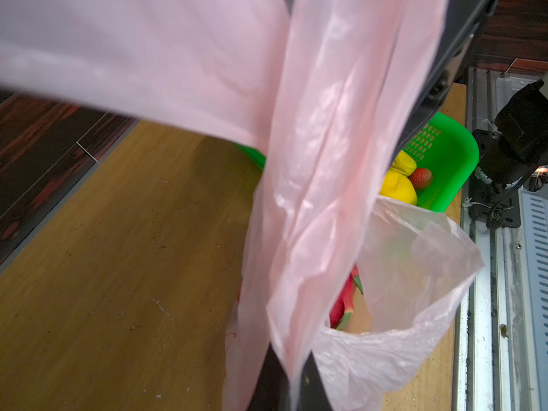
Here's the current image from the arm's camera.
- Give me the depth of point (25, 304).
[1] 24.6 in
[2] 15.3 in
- 2
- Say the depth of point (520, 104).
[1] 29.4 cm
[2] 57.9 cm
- 1
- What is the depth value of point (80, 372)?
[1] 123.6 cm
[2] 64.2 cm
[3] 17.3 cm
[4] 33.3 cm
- 4
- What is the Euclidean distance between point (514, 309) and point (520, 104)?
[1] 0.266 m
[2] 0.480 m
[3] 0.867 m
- 1
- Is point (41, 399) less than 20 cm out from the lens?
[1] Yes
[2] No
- 2
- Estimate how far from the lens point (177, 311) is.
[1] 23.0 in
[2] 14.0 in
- 2
